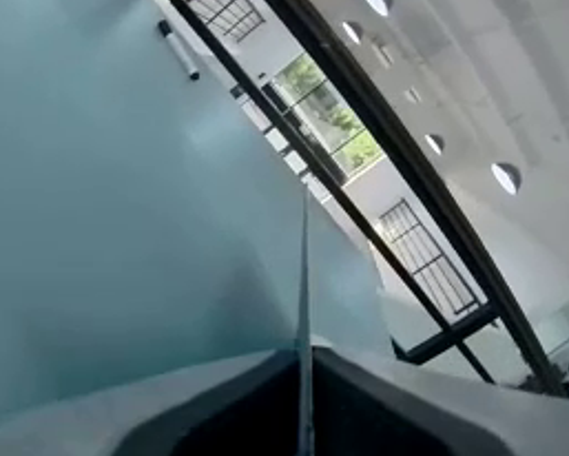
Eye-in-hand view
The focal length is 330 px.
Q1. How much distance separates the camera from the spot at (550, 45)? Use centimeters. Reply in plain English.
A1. The spot at (550, 45) has a depth from the camera of 294 cm.

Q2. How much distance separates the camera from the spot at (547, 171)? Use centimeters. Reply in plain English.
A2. The spot at (547, 171) has a depth from the camera of 461 cm.

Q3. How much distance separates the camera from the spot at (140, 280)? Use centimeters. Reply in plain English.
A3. The spot at (140, 280) has a depth from the camera of 19 cm.

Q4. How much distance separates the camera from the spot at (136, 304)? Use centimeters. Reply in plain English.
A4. The spot at (136, 304) has a depth from the camera of 18 cm.

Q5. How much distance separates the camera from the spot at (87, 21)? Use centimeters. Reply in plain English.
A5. The spot at (87, 21) has a depth from the camera of 30 cm.

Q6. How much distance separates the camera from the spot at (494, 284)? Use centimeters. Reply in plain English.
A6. The spot at (494, 284) has a depth from the camera of 92 cm.

